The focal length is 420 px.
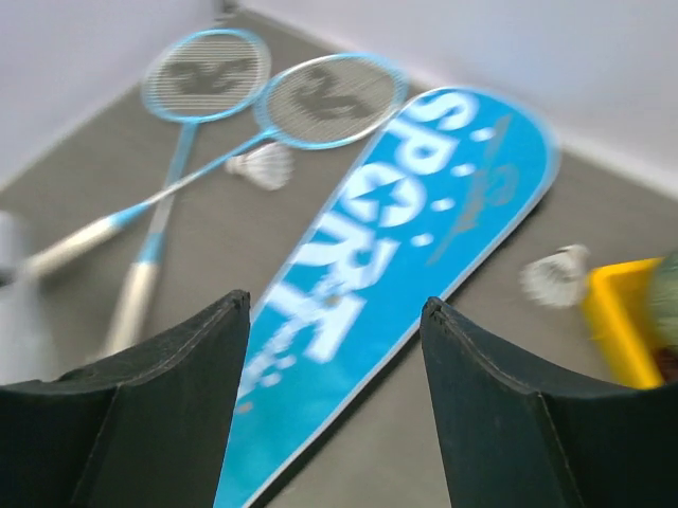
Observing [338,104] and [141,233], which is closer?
[141,233]

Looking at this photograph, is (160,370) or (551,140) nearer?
(160,370)

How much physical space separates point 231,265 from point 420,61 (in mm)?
455

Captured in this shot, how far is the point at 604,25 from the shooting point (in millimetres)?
488

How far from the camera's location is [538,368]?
0.082 meters

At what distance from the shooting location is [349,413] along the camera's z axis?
16.66 inches

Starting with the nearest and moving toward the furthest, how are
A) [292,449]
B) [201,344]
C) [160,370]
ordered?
[160,370] < [201,344] < [292,449]

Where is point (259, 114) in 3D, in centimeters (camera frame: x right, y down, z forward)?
(-12.7, -21.5, 64.2)

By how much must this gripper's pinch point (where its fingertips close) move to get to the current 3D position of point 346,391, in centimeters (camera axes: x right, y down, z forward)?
(0.9, 12.5, 28.0)

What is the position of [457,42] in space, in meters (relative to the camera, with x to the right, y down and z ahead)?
(0.175, -0.316, 0.617)

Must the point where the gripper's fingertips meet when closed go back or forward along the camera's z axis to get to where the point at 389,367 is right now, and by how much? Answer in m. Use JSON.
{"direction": "forward", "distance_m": 0.294}

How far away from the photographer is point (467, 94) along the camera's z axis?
0.624m

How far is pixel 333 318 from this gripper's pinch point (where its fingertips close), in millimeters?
325

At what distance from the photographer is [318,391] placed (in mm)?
431

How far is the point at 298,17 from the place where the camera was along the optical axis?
30.27 inches

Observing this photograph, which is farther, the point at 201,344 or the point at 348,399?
the point at 348,399

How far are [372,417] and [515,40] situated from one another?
0.524 meters

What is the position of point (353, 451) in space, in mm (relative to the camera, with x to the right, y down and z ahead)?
(13, 199, 416)

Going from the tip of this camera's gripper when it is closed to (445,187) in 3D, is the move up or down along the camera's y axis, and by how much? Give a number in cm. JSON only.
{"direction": "up", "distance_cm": 10.6}

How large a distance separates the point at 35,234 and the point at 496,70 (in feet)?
2.274

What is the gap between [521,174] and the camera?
552 millimetres

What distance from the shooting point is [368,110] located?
0.637m

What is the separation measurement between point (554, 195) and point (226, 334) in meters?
0.548

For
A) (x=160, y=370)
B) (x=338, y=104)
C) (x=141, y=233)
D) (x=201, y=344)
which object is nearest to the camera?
(x=160, y=370)

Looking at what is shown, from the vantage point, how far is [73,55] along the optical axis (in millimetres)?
661

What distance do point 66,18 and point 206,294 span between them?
19.54 inches

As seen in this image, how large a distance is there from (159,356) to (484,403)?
0.224 feet
